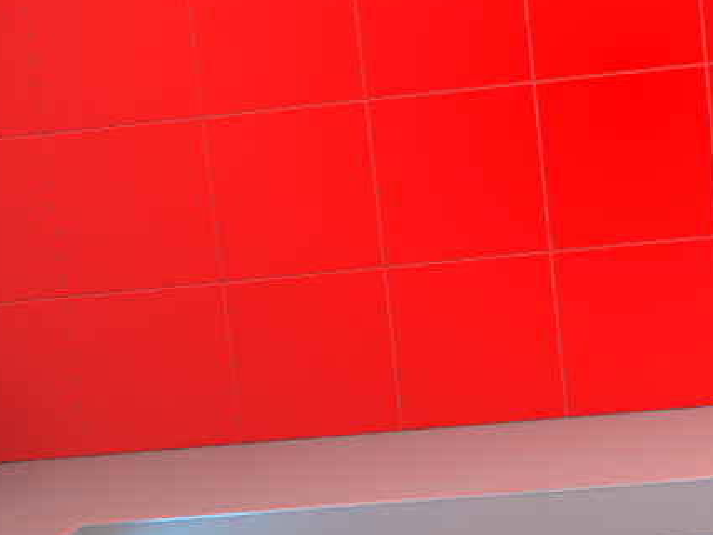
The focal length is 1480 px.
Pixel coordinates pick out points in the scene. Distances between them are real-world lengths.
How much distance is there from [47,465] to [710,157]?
2203 mm

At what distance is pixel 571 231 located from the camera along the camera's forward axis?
170 inches

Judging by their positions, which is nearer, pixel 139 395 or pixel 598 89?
pixel 598 89

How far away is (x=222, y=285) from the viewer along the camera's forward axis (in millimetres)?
4537

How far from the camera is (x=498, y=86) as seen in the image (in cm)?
431

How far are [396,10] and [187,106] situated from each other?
2.27 feet

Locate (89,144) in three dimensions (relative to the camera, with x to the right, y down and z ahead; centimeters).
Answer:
(-80, -37, 456)

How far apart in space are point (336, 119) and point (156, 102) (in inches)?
21.7

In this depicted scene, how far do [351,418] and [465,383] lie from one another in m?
0.36

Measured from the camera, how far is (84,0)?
4.51 meters

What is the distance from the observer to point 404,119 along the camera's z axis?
14.3 feet

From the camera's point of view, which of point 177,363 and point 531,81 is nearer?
point 531,81

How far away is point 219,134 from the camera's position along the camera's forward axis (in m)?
4.48

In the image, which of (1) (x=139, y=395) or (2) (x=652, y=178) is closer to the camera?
(2) (x=652, y=178)

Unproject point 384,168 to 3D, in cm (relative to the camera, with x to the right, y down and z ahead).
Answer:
(9, -29, 440)

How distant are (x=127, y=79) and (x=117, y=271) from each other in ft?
1.91

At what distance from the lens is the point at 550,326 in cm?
436

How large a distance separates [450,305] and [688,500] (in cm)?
111

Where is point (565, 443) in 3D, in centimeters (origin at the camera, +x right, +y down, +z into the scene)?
(58, 49, 406)

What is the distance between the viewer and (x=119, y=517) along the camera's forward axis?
3870 mm

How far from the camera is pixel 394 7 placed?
14.2 ft
